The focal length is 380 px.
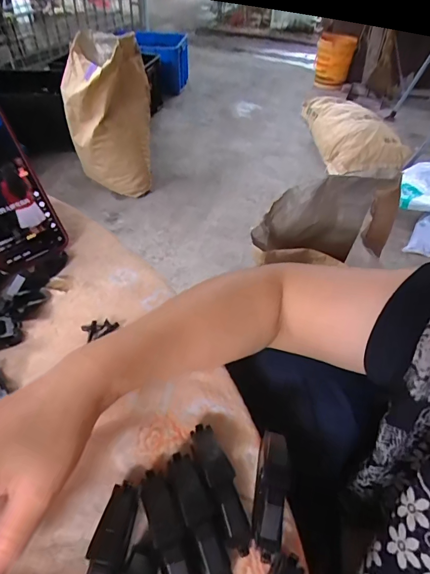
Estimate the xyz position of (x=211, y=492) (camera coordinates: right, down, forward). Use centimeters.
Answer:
(-0.2, 12.9, 24.0)

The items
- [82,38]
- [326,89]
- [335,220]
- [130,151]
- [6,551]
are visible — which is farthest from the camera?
[326,89]

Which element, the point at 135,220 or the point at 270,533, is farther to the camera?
the point at 135,220

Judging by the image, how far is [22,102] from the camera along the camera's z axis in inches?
57.22

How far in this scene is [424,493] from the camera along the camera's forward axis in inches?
9.81

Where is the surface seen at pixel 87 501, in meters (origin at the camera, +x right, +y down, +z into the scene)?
(-0.084, 0.140, 0.251)

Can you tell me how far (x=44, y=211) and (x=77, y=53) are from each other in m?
1.013

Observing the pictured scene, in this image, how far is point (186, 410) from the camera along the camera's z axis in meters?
0.301

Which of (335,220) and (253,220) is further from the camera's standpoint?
(253,220)

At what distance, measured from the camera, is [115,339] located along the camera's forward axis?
26.5cm

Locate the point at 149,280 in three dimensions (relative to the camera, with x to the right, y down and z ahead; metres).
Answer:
(-0.067, -0.006, 0.393)

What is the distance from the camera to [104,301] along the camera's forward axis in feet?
1.197

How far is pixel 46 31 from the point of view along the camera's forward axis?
1644 mm

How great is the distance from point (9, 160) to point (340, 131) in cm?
241.7

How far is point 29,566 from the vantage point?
0.225 metres

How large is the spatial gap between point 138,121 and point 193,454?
1.276 metres

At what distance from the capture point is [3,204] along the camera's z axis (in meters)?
0.371

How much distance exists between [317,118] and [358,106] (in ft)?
1.204

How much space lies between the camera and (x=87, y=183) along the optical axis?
1513 millimetres

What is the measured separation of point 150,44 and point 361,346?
1.454 meters

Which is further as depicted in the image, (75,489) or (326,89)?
(326,89)

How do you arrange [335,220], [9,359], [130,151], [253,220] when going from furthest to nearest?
[253,220], [130,151], [335,220], [9,359]

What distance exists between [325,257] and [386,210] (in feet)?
0.970
